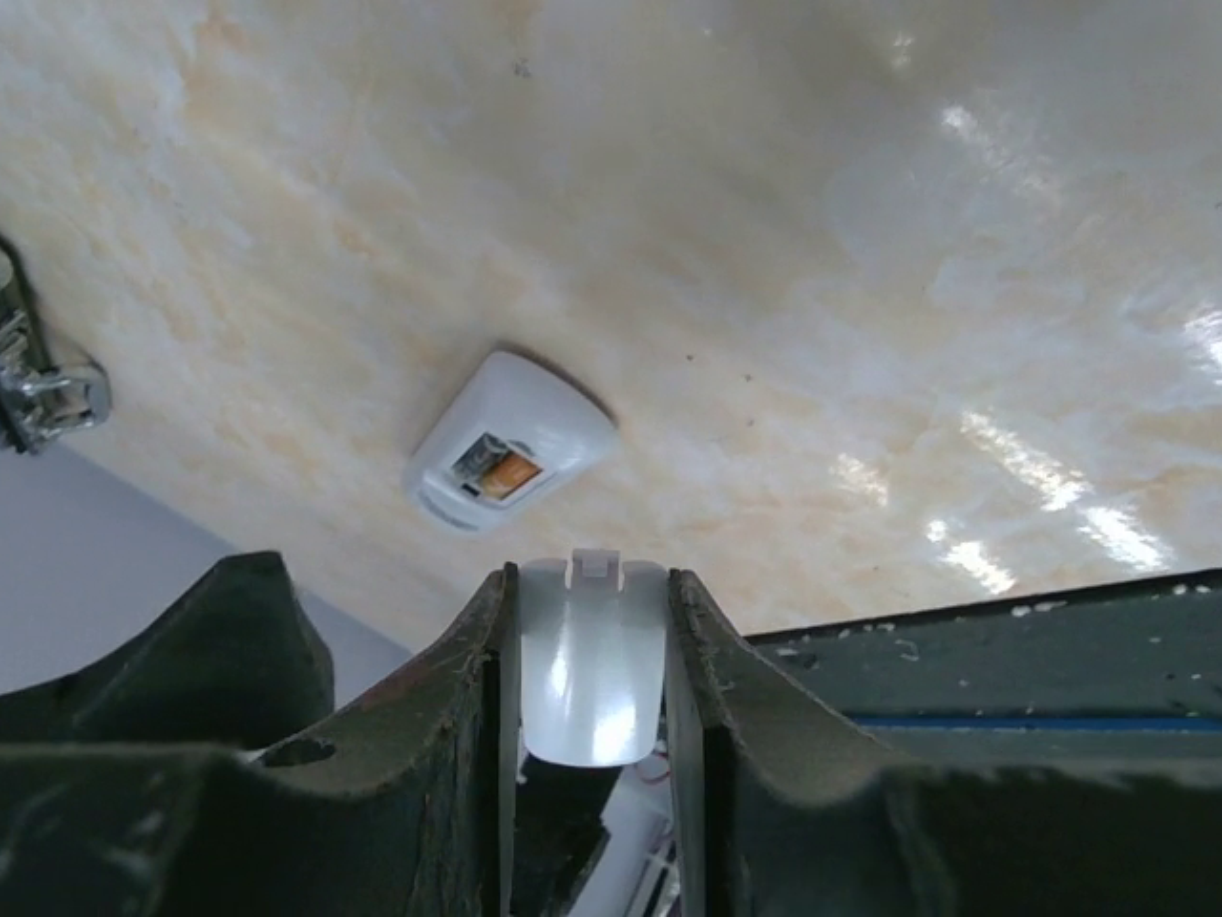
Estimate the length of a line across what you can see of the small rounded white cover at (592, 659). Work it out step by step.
Physical size ≈ 4.0 cm
Opposite edges: (592, 551), (592, 765)
Size in the image = 765 - 551 = 214 px
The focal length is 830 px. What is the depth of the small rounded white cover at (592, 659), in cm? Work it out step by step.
Distance from the camera = focal length * physical size / size in the image = 830 * 4.0 / 214 = 15.5 cm
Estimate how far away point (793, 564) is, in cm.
28.0
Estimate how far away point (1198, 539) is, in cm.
18.1
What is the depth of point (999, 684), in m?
0.28
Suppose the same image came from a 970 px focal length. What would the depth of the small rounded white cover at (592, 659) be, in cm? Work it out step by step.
Distance from the camera = focal length * physical size / size in the image = 970 * 4.0 / 214 = 18.1 cm
